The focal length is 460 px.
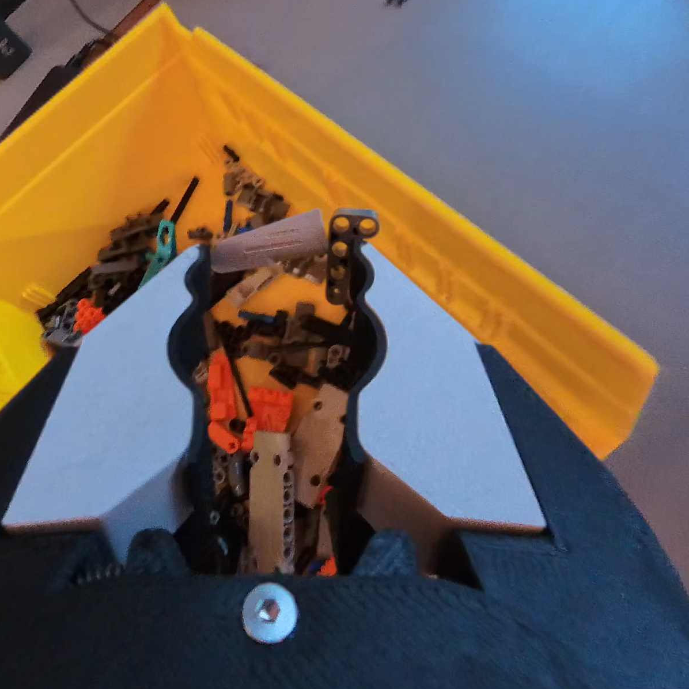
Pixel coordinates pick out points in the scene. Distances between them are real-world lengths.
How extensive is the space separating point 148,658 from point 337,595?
20 millimetres

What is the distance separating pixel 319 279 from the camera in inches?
10.63

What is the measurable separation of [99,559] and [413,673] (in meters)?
0.042

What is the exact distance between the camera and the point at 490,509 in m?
0.070

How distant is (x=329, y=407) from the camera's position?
240 mm

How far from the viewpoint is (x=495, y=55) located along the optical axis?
296 mm

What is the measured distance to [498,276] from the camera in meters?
0.163

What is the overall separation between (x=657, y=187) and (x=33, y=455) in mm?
298

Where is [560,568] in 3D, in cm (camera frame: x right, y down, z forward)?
(2.5, 2.7, 6.5)

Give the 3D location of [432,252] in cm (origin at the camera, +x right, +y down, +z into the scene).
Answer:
(3.2, -3.8, 18.6)

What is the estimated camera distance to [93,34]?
1.275 feet

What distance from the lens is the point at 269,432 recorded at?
0.756 feet

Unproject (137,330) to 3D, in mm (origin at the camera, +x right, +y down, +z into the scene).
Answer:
(-44, -3, 93)

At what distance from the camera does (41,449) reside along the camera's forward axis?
69 mm

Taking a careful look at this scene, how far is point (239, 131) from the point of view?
10.51 inches
